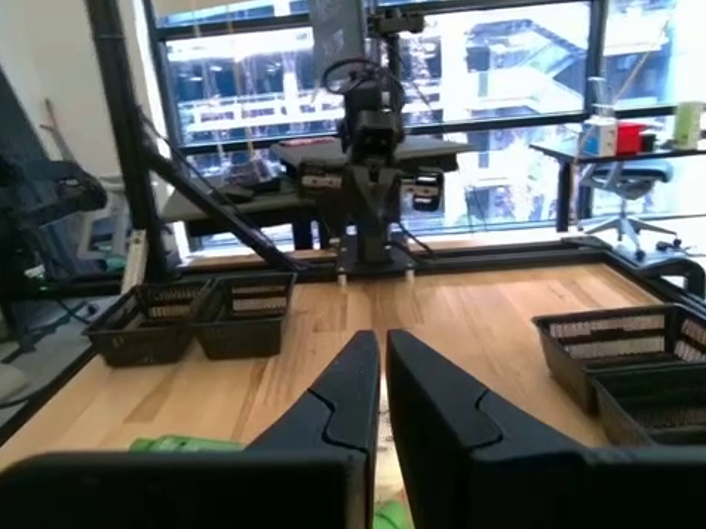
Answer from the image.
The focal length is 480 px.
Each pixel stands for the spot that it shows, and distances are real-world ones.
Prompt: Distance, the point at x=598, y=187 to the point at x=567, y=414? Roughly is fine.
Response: I'd say 326 cm.

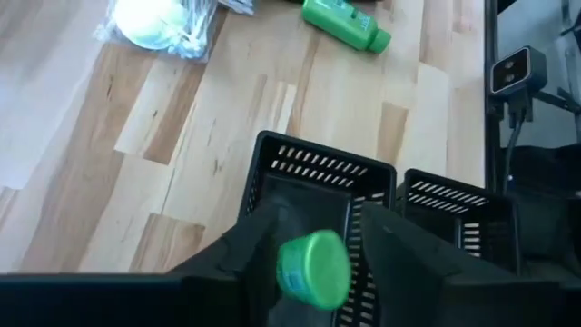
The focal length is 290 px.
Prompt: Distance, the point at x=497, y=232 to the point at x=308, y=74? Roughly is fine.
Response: I'd say 24 cm.

